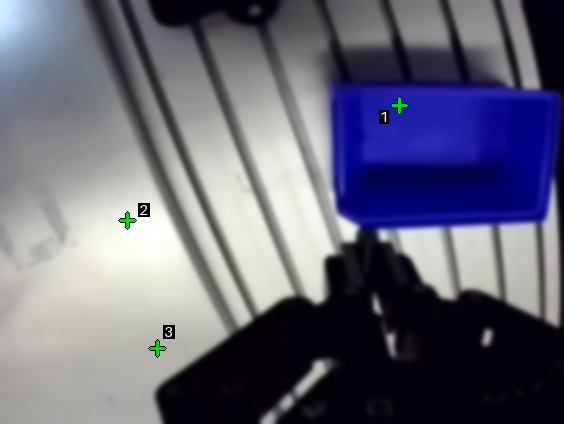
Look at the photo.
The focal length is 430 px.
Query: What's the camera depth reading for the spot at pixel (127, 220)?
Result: 37.7 cm
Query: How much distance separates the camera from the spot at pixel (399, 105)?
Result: 34.1 cm
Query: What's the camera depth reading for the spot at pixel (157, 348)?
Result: 43.0 cm
